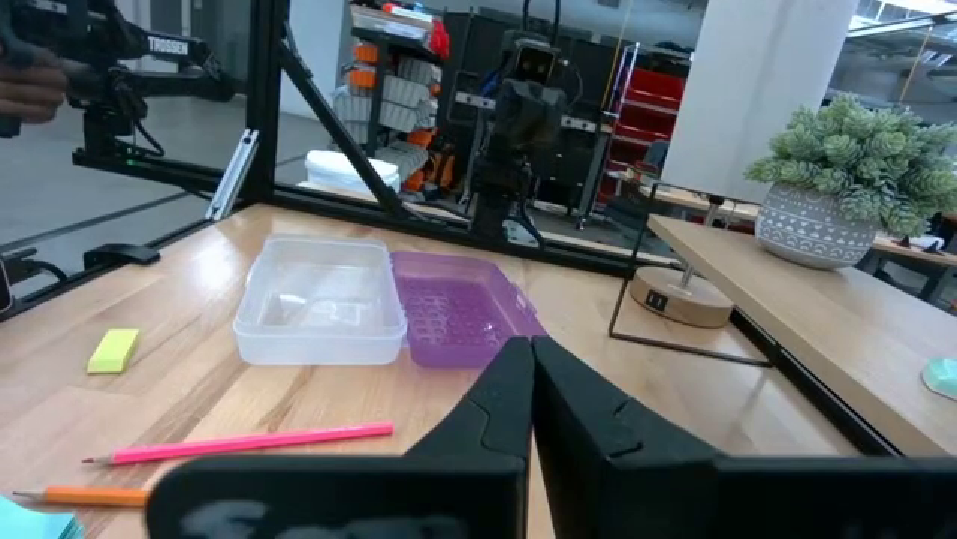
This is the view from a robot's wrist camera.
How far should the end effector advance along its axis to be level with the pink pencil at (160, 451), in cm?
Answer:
The pink pencil at (160, 451) lies ahead of the gripper tips, along the gripper axis, by 12.4 centimeters.
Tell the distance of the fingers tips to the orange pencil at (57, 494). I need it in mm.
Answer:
Straight-line range from the fingertips to the orange pencil at (57, 494): 272 millimeters.
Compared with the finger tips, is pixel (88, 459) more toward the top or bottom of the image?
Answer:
Pixel (88, 459) is closer to the bottom edge than the finger tips.
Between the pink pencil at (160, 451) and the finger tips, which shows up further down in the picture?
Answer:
The pink pencil at (160, 451) is further down in the picture.
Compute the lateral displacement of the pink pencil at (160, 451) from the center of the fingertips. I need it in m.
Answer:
Seen from the wrist camera, the pink pencil at (160, 451) is offset from the fingertips by 0.194 meters left.
